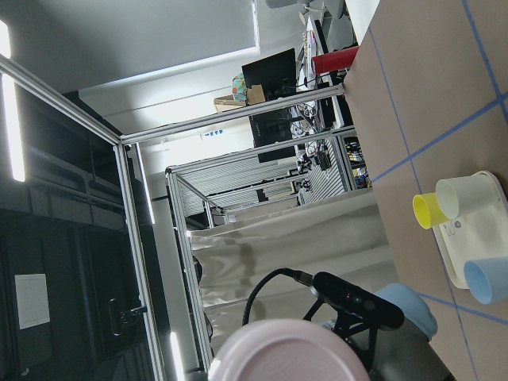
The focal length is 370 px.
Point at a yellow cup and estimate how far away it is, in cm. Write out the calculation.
Position in the image: (429, 216)
Edge pixels: (420, 194), (436, 226)
Size in the image = √((436 - 420)² + (226 - 194)²) = 36 px
Real size ≈ 7.2 cm
Distance from the camera = focal length × real size / size in the image = 370 × 7.2 / 36 = 74.0 cm
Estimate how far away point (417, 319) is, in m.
0.432
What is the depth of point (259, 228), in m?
1.971
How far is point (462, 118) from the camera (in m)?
0.716
